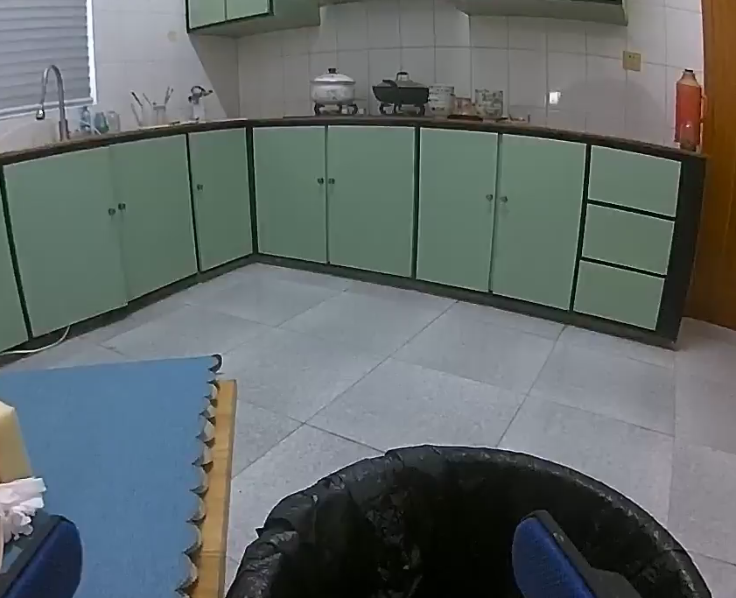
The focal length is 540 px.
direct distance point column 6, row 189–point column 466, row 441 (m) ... 1.74
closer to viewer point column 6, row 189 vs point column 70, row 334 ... point column 6, row 189
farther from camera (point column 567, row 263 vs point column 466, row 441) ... point column 567, row 263
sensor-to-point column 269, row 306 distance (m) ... 2.25
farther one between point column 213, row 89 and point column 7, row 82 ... point column 213, row 89
